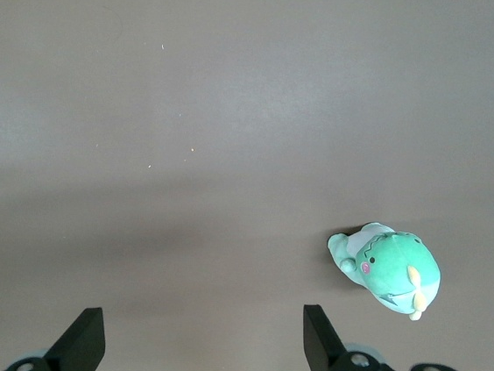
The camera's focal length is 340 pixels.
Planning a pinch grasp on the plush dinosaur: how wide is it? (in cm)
9.5 cm
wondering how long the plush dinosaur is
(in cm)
15.2 cm
